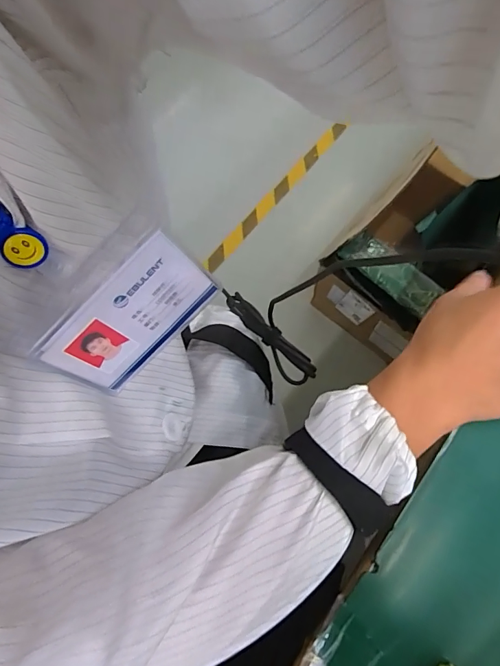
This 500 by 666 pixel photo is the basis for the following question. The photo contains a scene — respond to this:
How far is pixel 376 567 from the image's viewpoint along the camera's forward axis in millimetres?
259

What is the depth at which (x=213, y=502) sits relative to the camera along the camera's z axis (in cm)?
22.6

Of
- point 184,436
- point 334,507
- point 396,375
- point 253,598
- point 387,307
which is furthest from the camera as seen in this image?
point 387,307

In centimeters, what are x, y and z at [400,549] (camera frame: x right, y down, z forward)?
(9.6, 13.8, 26.6)

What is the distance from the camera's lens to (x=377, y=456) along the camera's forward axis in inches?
9.06

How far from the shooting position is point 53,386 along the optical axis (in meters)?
0.231

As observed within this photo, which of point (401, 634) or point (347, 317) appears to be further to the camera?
point (347, 317)

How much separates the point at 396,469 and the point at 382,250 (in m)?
0.654

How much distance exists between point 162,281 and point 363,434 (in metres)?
0.146

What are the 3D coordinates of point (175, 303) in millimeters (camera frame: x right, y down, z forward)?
(-44, -17, 248)

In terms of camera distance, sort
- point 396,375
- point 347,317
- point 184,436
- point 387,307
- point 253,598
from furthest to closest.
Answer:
1. point 347,317
2. point 387,307
3. point 184,436
4. point 396,375
5. point 253,598

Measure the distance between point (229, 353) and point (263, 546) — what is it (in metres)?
0.239

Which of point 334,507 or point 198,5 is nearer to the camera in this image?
point 198,5

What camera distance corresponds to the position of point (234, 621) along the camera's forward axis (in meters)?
0.211

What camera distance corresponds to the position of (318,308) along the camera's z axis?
111.1 cm

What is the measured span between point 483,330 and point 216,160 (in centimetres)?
100.8

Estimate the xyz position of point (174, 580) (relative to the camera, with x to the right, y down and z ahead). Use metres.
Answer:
(-0.036, 0.119, 0.199)

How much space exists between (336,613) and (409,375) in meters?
0.151

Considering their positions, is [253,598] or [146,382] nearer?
[253,598]

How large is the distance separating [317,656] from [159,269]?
244 mm

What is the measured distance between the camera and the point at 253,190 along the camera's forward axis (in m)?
1.160

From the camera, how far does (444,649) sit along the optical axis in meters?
0.245

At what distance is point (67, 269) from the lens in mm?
198
